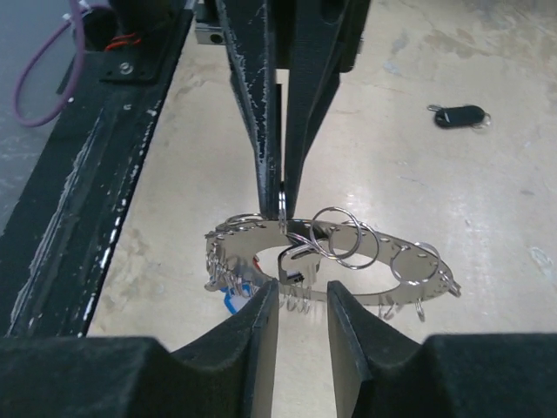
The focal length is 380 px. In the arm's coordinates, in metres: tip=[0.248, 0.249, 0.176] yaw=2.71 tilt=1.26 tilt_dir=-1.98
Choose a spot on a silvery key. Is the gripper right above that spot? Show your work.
Silvery key: at (299, 261)
Where the gripper would land: (320, 338)
Gap right in the picture ≈ -0.003 m
Gap up in the picture ≈ 0.014 m
Picture right, in the arm's axes = (cos(yaw), sin(yaw)) = (cos(2.71), sin(2.71)) = (-0.908, 0.418)
Picture up, in the arm's axes = (-sin(yaw), cos(yaw)) = (-0.418, -0.908)
Move = gap right × picture right + gap up × picture up = -0.003 × (-0.908, 0.418) + 0.014 × (-0.418, -0.908) = (-0.003, -0.014) m
Target = tip + move = (0.248, 0.249) + (-0.003, -0.014) = (0.245, 0.235) m
Length of the move = √((-0.003)² + (-0.014)²) = 0.014 m
Lined up (within 0.02 m)? 0.014 < 0.02, so yes
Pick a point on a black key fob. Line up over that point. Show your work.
Black key fob: at (460, 115)
Where the gripper would land: (320, 338)
Gap right in the picture ≈ 0.143 m
Gap up in the picture ≈ 0.207 m
Picture right, in the arm's axes = (cos(yaw), sin(yaw)) = (cos(2.71), sin(2.71)) = (-0.908, 0.418)
Picture up, in the arm's axes = (-sin(yaw), cos(yaw)) = (-0.418, -0.908)
Move = gap right × picture right + gap up × picture up = 0.143 × (-0.908, 0.418) + 0.207 × (-0.418, -0.908) = (-0.216, -0.128) m
Target = tip + move = (0.248, 0.249) + (-0.216, -0.128) = (0.032, 0.121) m
Length of the move = √((-0.216)² + (-0.128)²) = 0.251 m
Lined up before moving (within 0.02 m)? 0.251 ≥ 0.02, so no
